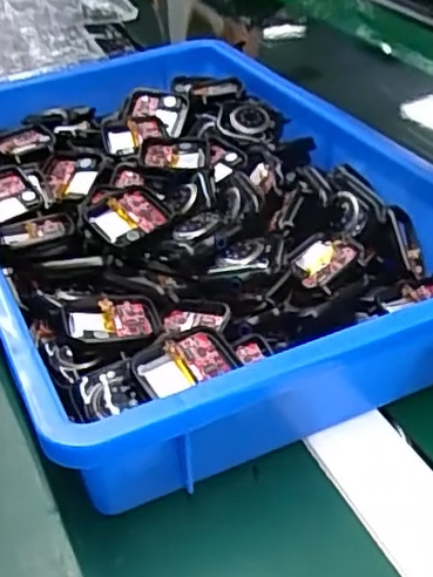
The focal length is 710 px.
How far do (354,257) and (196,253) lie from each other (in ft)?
0.265

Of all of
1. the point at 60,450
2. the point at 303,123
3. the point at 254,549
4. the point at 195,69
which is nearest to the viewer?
the point at 60,450

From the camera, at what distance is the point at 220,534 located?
0.940ft

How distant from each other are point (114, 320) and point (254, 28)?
1142 mm

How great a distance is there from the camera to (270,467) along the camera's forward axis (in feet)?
1.033

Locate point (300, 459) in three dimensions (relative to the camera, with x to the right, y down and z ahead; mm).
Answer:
(39, 78, 319)

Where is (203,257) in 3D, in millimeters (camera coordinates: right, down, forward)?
(-7, -16, 373)

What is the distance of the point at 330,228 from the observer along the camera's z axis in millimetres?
392

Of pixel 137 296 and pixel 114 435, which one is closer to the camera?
pixel 114 435

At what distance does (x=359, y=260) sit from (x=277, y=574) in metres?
0.162

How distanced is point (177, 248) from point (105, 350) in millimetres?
85

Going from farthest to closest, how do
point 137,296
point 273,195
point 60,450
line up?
point 273,195 > point 137,296 > point 60,450

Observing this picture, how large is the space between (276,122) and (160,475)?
285 millimetres

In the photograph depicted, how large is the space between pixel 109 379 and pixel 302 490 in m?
0.097

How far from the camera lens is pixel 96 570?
0.274 meters

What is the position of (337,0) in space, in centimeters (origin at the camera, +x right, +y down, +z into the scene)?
(18.7, -44.3, 115.9)

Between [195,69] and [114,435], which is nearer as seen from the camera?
[114,435]

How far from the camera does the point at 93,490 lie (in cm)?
27.6

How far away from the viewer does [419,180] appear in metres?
0.419

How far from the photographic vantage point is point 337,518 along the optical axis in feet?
0.952

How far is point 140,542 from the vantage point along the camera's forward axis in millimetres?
283

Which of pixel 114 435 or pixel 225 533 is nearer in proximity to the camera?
pixel 114 435

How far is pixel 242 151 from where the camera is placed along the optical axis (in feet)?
1.532
